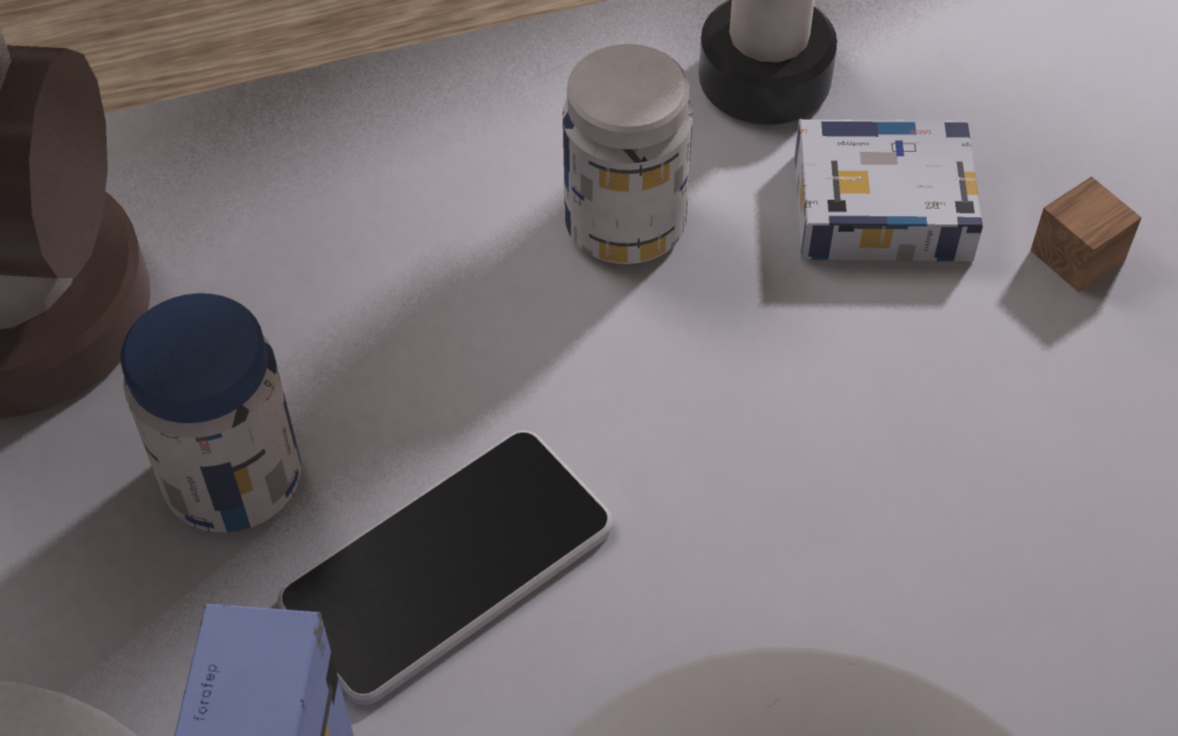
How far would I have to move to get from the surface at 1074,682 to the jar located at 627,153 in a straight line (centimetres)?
31
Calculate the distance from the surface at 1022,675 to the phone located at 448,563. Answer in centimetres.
25
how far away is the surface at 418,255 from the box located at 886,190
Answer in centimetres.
24
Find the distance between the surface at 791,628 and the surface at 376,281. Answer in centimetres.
27
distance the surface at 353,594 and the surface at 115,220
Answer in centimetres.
23
